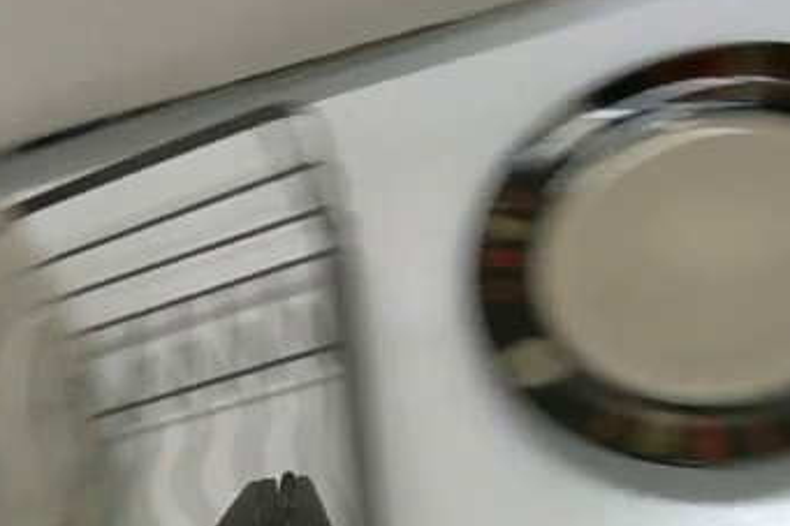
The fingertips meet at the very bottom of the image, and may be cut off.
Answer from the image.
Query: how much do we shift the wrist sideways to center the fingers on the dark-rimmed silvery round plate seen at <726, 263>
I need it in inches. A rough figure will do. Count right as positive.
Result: 8
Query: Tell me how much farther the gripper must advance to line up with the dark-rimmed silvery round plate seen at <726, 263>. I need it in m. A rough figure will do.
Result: 0.23
